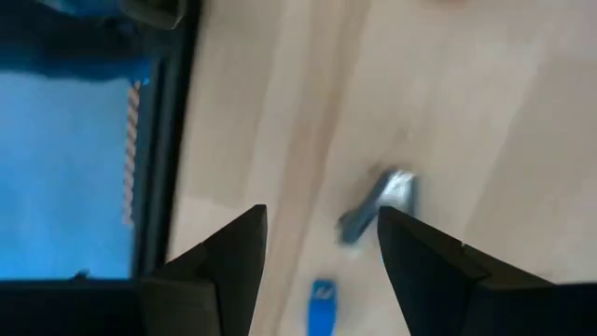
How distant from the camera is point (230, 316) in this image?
6.7cm

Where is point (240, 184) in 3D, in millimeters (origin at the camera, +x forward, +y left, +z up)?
(202, 38, -11)

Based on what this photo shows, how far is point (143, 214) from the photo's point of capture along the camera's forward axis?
21.6 centimetres

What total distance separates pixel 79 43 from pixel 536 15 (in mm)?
260

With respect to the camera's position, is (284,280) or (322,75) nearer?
(322,75)

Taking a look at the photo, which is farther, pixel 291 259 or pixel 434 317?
pixel 291 259

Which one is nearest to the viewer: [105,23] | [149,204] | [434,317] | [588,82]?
[434,317]

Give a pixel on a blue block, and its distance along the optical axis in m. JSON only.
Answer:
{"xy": [321, 303], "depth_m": 0.195}

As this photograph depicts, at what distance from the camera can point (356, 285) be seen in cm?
20.6

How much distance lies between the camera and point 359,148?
183 mm

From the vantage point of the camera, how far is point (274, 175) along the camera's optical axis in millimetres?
196

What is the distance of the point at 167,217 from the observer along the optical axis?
21.8cm

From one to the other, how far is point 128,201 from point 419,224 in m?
0.210

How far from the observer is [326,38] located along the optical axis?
0.172 metres

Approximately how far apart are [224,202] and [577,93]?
0.696 ft

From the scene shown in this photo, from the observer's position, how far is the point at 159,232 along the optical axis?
21.9 cm

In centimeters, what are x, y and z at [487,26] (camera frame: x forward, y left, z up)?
(15.7, -10.0, 7.4)

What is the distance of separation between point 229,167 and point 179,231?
0.064m
